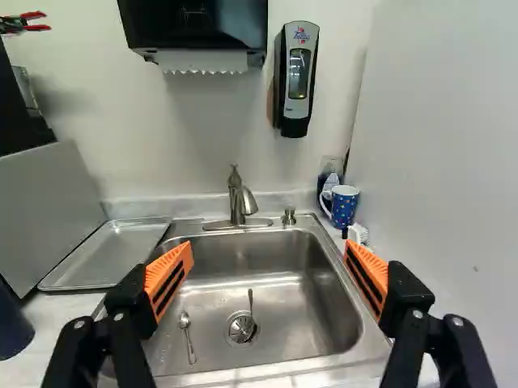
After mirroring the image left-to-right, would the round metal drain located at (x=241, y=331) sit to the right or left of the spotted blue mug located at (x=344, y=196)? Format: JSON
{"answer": "right"}

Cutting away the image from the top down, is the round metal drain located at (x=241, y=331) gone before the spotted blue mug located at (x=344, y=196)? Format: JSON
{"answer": "no"}

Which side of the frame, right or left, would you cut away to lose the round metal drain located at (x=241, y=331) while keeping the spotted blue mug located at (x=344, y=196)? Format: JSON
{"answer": "left"}

